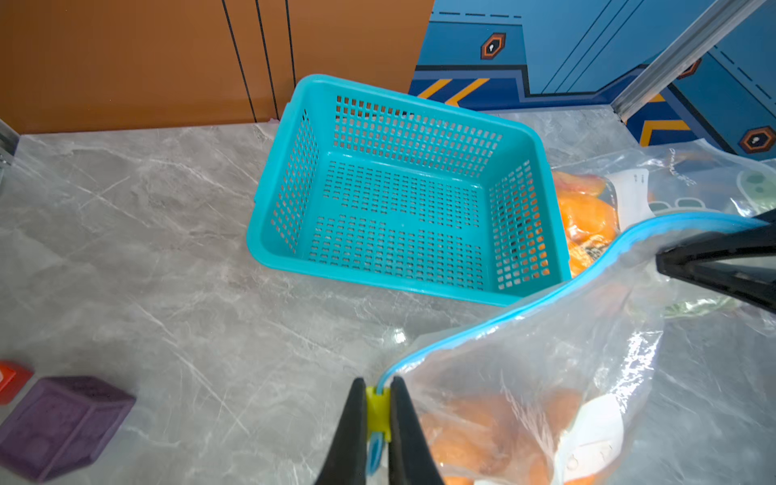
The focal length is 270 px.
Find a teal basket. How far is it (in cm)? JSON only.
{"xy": [399, 201], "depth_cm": 43.0}
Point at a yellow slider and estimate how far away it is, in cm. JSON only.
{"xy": [378, 413], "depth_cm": 8.4}
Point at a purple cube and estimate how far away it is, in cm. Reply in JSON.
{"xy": [58, 423], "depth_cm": 22.3}
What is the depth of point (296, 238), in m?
0.358
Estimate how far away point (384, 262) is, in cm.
38.3
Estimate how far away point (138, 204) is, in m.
0.361
